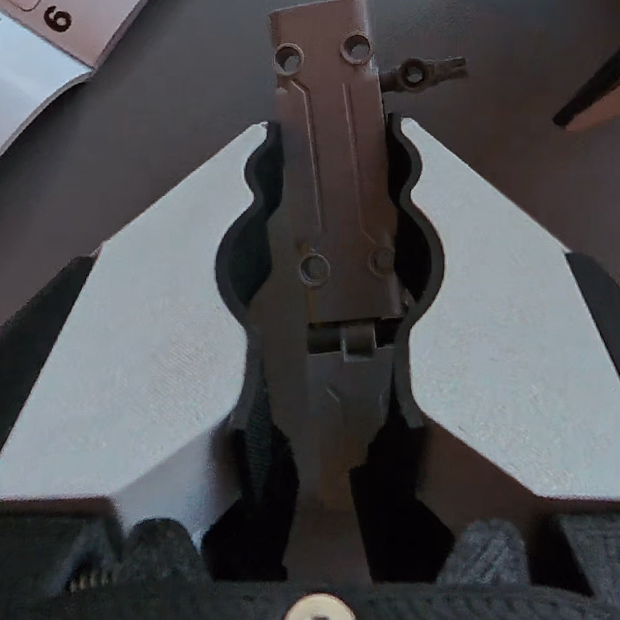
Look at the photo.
The small dark pin at (420,72) has a depth from the camera of 13.9 cm.
The small dark pin at (420,72) and the surface at (6,262) are 11.4 cm apart.
Out of the surface at (503,353) and the surface at (6,262), closest to the camera is the surface at (503,353).
Between the surface at (411,263) and the surface at (303,431), the object deeper in the scene is the surface at (303,431).
Of the surface at (520,572) and the surface at (292,67), the one with the larger depth is the surface at (292,67).
In camera coordinates, the surface at (97,312) has a depth of 8.8 cm.
A string stretched from the surface at (503,353) to the surface at (292,67) would measure 9.1 cm.
The surface at (303,431) lies at a distance from the surface at (411,263) of about 8.5 cm.
